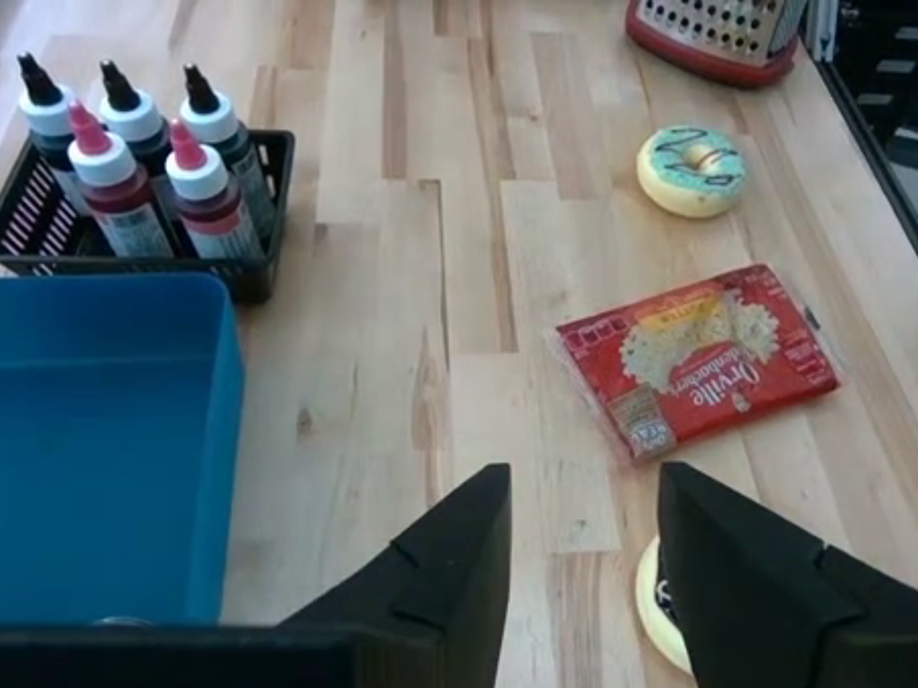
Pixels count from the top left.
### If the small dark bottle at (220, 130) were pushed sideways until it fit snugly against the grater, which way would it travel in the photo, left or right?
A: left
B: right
B

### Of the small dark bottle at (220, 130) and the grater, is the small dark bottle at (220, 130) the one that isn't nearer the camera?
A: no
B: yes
A

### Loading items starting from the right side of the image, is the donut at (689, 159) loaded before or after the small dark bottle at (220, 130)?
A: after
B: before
B

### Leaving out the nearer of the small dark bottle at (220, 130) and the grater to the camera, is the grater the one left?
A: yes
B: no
A

